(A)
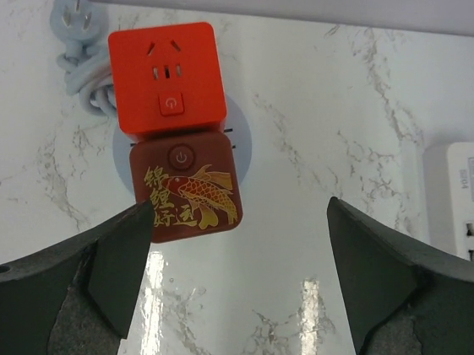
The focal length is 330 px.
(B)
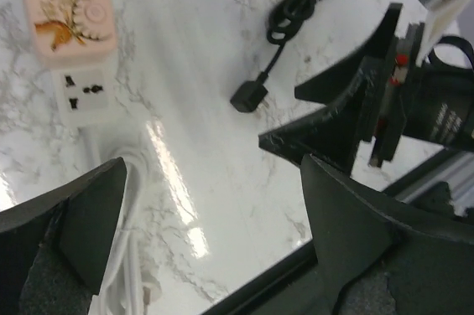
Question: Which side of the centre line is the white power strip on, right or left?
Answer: left

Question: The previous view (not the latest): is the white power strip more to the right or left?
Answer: right

